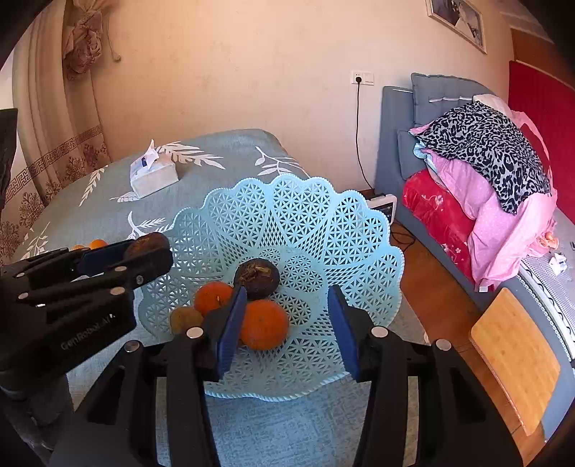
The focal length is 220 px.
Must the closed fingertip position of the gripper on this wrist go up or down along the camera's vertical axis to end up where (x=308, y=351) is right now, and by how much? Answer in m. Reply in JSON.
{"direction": "down", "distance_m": 0.048}

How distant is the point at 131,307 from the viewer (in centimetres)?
7.1

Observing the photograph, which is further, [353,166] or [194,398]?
[353,166]

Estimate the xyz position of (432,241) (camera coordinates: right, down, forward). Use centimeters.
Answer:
(87.8, 3.2, 111.0)

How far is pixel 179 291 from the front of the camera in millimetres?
182

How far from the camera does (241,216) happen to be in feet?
0.81

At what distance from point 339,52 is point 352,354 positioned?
142.3cm

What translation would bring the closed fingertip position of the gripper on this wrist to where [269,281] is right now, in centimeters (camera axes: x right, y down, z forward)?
(-1.4, 0.2, 5.5)

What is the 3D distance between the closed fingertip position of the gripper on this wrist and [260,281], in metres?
0.06

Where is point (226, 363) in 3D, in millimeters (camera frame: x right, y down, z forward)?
(-22, 48, 72)

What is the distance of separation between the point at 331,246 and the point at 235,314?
0.14 metres

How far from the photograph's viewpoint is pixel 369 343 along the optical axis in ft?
0.23

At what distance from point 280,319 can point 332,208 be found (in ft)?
0.41

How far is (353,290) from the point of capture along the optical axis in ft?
0.57

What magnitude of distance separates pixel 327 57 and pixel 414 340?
135.6cm

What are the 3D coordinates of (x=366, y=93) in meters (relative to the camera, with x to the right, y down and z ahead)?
(0.515, -0.899, 1.120)

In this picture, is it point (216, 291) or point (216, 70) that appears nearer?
point (216, 291)

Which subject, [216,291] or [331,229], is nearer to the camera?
[216,291]

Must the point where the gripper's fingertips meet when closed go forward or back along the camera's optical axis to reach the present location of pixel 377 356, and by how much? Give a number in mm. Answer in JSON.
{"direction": "back", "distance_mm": 63}

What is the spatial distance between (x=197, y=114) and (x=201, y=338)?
119.4cm

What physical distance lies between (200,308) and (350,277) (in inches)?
5.05

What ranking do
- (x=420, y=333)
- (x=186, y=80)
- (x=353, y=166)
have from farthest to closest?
(x=353, y=166) → (x=186, y=80) → (x=420, y=333)

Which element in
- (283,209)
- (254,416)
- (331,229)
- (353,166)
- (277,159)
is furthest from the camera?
(353,166)

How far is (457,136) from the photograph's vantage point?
0.89 meters

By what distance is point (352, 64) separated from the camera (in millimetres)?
982

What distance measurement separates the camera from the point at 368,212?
0.19 meters

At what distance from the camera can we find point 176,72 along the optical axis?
2.573 feet
